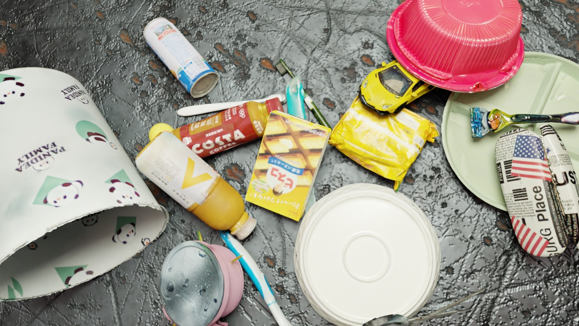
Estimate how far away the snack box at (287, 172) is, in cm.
59.4
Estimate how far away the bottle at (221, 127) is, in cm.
62.9
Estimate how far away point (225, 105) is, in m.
0.651
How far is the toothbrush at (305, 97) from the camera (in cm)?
63.7
